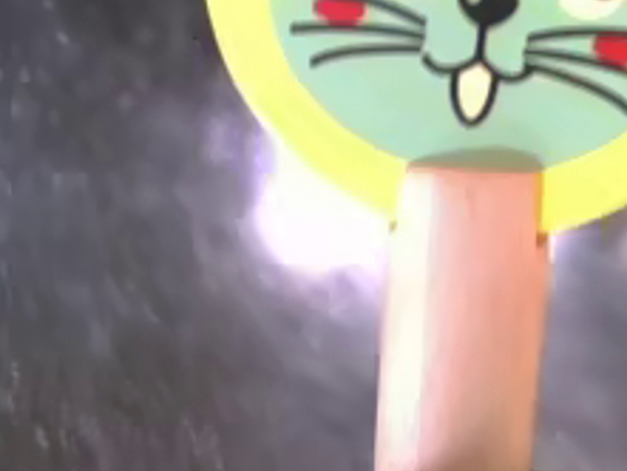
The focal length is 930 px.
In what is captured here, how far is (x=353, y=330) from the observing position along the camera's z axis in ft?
0.71

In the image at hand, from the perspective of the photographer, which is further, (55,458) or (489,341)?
(55,458)

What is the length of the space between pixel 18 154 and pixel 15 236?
20mm

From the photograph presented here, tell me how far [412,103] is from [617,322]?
0.14 meters

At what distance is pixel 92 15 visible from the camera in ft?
0.64

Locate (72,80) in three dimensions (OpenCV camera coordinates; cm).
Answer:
(-5.1, -3.3, 20.1)

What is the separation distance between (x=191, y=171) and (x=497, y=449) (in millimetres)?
133

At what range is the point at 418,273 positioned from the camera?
0.09 m

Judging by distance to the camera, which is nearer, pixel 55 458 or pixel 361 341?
pixel 361 341

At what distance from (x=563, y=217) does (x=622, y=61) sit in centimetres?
1.5

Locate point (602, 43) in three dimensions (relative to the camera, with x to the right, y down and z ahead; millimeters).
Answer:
(25, -17, 80)

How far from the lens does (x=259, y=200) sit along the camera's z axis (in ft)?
0.68

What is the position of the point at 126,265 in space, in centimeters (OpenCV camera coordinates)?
(-4.2, 0.7, 21.6)

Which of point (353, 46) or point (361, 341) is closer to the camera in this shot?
point (353, 46)

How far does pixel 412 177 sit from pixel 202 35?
0.12 m

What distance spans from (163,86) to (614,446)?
0.439ft

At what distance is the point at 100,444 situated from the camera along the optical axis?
234 millimetres

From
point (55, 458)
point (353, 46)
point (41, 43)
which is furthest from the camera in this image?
point (55, 458)

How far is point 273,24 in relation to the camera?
86 mm

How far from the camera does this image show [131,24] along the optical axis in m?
0.20

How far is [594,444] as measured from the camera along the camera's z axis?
0.22 metres

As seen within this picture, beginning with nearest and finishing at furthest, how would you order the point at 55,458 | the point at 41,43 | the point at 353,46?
the point at 353,46 → the point at 41,43 → the point at 55,458

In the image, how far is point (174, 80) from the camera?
0.20 metres
